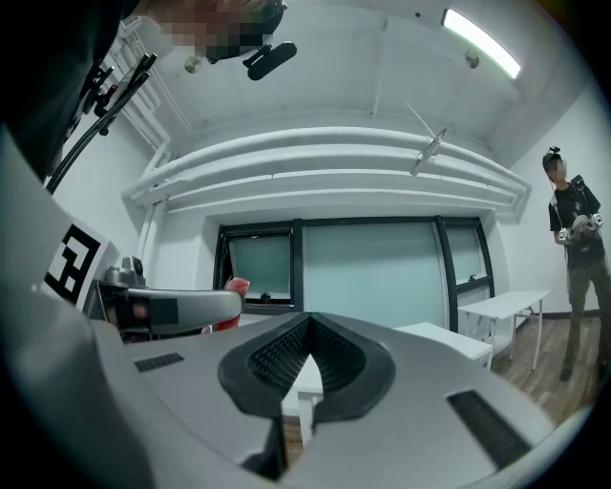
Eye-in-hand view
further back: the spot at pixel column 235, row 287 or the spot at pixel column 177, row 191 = The spot at pixel column 177, row 191
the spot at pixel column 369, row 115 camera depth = 1.41 meters
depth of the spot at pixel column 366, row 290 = 1.32 meters
